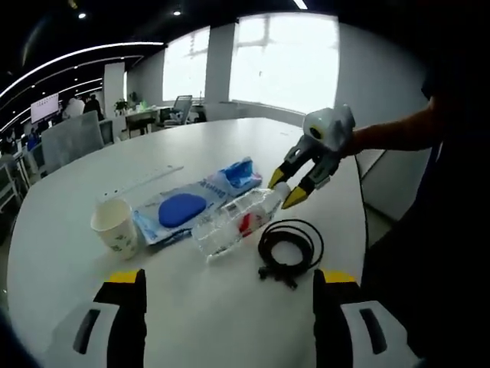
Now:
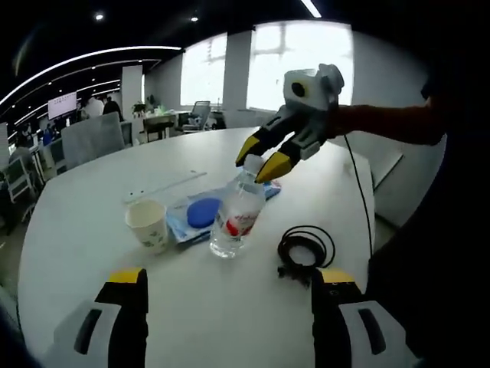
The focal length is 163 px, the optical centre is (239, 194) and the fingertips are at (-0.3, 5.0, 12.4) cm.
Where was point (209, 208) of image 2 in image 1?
[182, 205]
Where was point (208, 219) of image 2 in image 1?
[181, 217]
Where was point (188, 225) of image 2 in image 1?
[160, 225]
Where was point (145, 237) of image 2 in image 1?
[111, 241]
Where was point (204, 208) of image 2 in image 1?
[177, 205]
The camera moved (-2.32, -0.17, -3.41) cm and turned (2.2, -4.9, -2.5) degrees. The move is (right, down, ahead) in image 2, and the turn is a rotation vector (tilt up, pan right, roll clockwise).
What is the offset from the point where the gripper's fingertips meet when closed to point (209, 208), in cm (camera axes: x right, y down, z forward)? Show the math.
Same point in image 1: (182, 205)
Lens distortion: too large to triangulate
Estimated depth ~ 36.5 cm
Right of the camera ~ -6.9 cm
Down from the camera ~ 3.3 cm
Offset = (right, down, depth) - fingertips = (-6.9, 3.3, 36.5) - (-0.3, 5.0, 12.4) = (-6.6, -1.7, 24.1) cm
Between the fingers? no
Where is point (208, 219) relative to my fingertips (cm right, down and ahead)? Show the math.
Same point in image 1: (181, 217)
Lens distortion: too large to triangulate
Estimated depth ~ 33.8 cm
Right of the camera ~ -6.6 cm
Down from the camera ~ 5.4 cm
Offset = (right, down, depth) - fingertips = (-6.6, 5.4, 33.8) - (-0.3, 5.0, 12.4) = (-6.3, 0.4, 21.4) cm
Between the fingers? no
